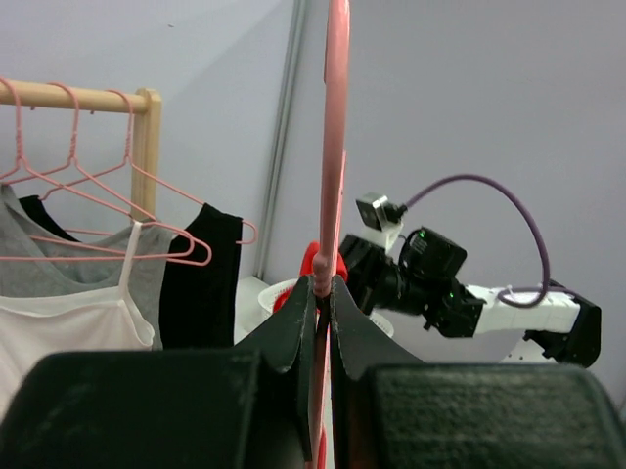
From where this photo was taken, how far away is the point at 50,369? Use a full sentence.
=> The point at 50,369 sits 0.034 metres from the camera.
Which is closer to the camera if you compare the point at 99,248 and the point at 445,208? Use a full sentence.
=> In this photo, of the point at 99,248 and the point at 445,208, the one closer to the camera is the point at 99,248.
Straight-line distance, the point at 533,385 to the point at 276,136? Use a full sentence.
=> Between the point at 533,385 and the point at 276,136, the distance is 1.186 metres.
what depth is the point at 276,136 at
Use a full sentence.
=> The distance from the camera to the point at 276,136 is 1.166 metres.
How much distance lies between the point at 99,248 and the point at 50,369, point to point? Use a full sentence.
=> Between the point at 99,248 and the point at 50,369, the distance is 0.583 metres.
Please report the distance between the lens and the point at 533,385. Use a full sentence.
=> The range from the camera to the point at 533,385 is 0.032 metres.
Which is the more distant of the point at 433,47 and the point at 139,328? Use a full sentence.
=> Of the point at 433,47 and the point at 139,328, the camera is farther from the point at 433,47.
